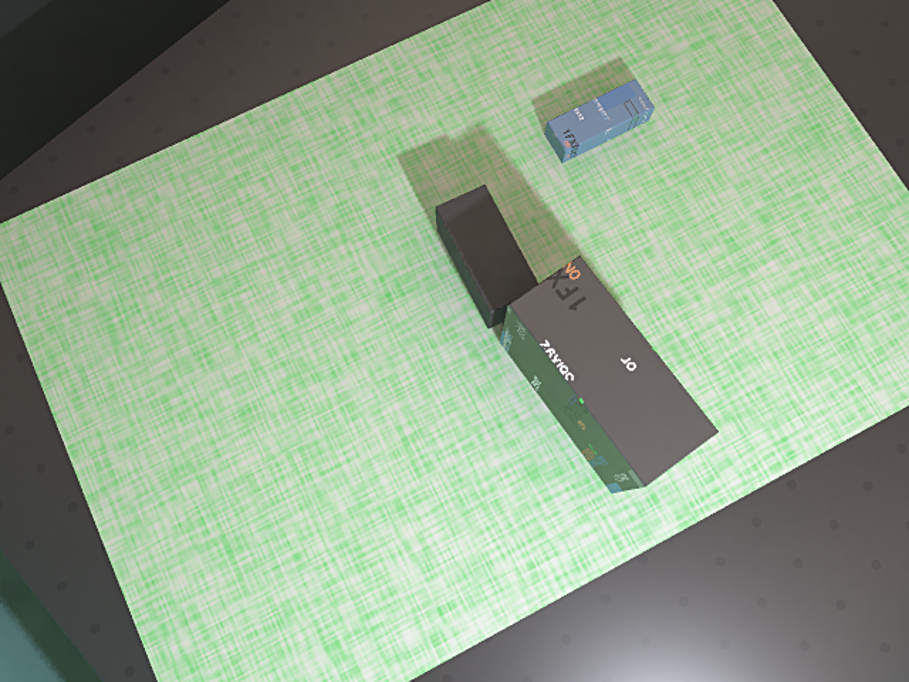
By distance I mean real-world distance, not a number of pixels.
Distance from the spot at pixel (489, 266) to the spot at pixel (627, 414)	14.3 centimeters
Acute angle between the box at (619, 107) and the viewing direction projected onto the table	64 degrees
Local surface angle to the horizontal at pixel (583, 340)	0 degrees
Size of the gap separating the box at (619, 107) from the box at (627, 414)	11.0 centimeters
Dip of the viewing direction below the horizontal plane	76 degrees
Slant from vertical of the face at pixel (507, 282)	90 degrees
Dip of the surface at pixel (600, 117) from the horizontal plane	0 degrees
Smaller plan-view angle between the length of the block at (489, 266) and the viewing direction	24 degrees
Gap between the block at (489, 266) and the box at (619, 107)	7.1 centimeters
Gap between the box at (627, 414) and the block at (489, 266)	0.7 centimeters
